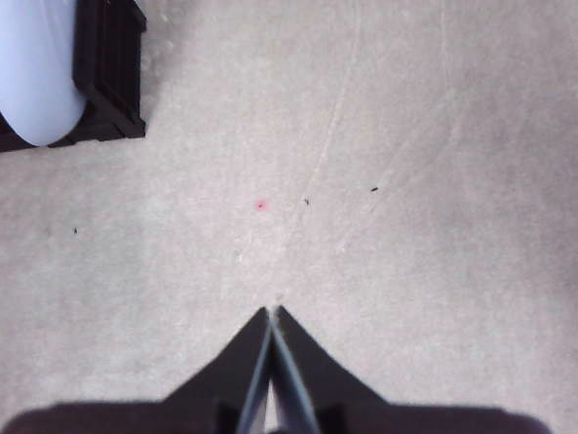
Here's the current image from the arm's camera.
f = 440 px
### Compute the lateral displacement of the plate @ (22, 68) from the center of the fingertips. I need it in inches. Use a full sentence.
The off-center distance of the plate @ (22, 68) from the gripper centerline is 5.8 in left.

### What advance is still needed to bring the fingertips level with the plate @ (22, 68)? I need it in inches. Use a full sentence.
In the gripper's forward direction, the gap from the tips to the plate @ (22, 68) measures 6.4 in.

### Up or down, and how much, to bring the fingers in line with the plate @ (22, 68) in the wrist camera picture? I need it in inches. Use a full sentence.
Measured in the wrist cam image, the plate @ (22, 68)'s vertical distance from the end effector's aim line is 2.7 in up.

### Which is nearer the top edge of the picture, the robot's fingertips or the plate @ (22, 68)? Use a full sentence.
The plate @ (22, 68) is nearer the top of the picture than the robot's fingertips.

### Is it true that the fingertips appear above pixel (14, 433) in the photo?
Yes.

